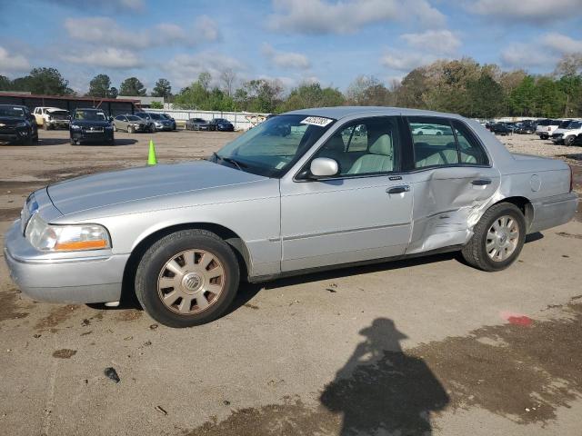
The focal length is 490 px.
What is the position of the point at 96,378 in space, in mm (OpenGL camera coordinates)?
(-1195, -988, -2994)

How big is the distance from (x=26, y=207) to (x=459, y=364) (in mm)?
3498

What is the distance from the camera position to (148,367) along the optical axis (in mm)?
3135

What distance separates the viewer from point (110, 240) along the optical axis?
10.9 ft

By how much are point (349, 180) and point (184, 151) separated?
1755 cm

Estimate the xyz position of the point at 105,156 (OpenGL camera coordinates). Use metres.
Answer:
(-6.39, 2.12, -16.80)

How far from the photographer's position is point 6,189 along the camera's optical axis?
945 cm

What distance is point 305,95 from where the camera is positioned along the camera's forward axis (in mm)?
78812

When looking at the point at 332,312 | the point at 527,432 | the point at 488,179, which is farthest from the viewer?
the point at 488,179

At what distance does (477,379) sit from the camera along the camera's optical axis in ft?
10.2

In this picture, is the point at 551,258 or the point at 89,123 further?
the point at 89,123

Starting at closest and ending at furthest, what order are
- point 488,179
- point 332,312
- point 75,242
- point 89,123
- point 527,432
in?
1. point 527,432
2. point 75,242
3. point 332,312
4. point 488,179
5. point 89,123

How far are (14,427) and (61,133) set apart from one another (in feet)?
111

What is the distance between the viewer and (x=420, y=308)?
417cm

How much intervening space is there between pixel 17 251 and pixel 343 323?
96.0 inches

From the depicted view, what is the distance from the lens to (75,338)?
3477mm

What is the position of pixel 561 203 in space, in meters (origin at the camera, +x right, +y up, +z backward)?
(3.04, 0.17, -5.46)

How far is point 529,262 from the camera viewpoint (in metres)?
5.52

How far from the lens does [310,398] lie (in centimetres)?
285

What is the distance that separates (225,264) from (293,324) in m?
0.71

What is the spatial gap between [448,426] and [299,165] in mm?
2146

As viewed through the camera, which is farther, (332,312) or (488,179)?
(488,179)

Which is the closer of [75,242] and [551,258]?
[75,242]
